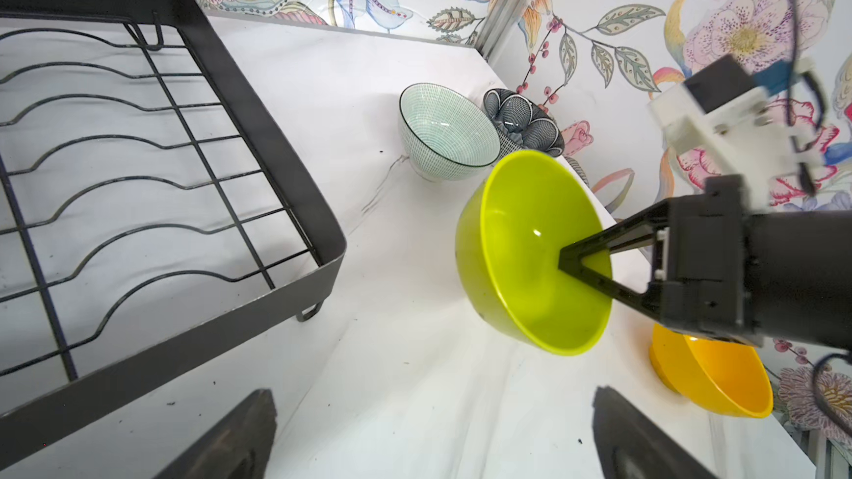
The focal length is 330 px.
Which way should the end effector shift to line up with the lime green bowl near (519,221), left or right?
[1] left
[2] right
2
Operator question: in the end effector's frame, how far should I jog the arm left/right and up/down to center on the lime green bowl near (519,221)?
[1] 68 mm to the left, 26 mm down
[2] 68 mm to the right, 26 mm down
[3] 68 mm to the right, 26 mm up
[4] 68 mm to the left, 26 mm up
2
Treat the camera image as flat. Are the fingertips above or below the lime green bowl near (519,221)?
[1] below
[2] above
1
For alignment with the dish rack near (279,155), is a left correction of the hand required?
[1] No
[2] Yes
2
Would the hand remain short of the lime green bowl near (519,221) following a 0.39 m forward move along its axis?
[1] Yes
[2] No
2
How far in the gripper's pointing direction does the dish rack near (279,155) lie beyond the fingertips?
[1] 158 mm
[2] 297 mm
1
